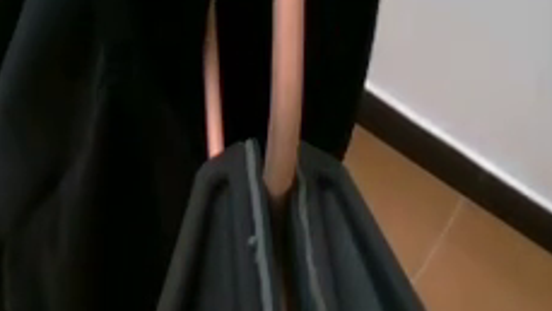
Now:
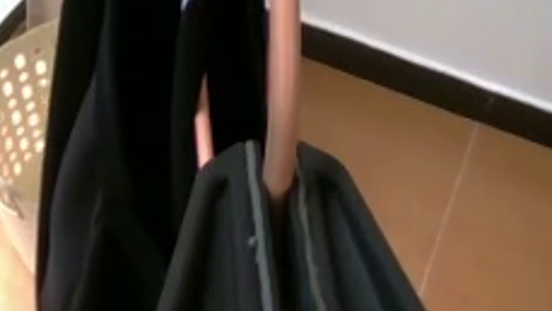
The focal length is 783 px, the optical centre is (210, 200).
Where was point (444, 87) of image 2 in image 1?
[435, 159]
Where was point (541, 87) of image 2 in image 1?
[527, 183]
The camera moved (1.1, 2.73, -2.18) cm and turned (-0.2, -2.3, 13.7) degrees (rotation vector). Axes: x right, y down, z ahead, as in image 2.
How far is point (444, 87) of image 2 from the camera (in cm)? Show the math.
In image 1: (435, 159)
Lens distortion: small
Without the rotation = (435, 159) rotated by (0.2, 2.3, -13.7) degrees = (452, 99)
Parallax in y = 99 - 87 = 12 px
Pixels from centre = 99 - 200 = -101 px
Depth = (focal length · move down - pixels from centre · move ahead) / parallax = (783 · 2.73 - (-101) · (-2.18)) / 12 = (2137.59 - 220.18) / 12 = 1917.41 / 12 = 159.8 cm
